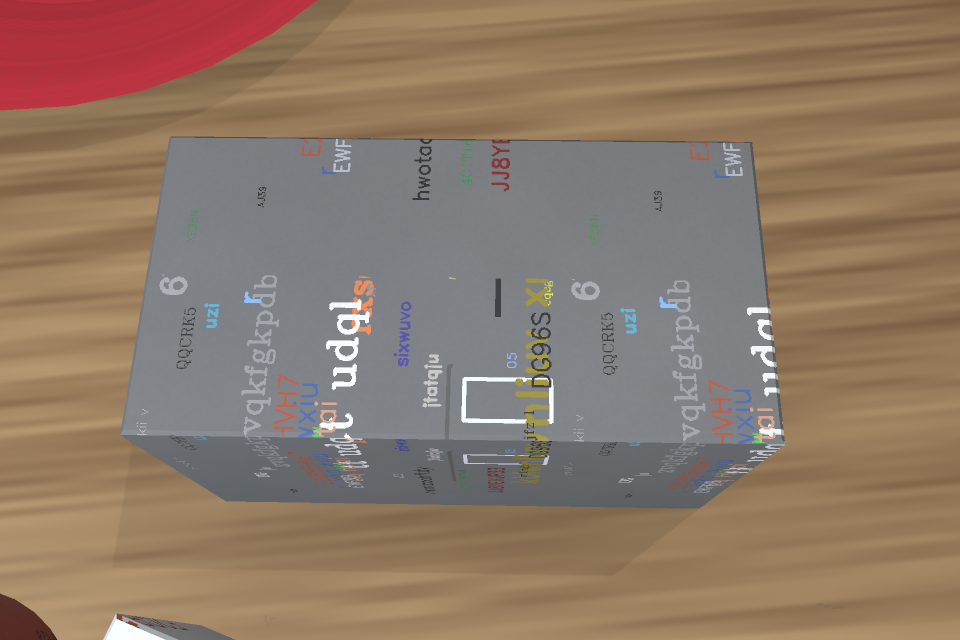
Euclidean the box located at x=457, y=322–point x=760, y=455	2.5 inches
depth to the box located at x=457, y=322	6.7 inches
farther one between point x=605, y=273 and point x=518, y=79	point x=518, y=79
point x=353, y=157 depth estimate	7.2 inches
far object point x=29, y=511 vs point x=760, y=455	point x=29, y=511
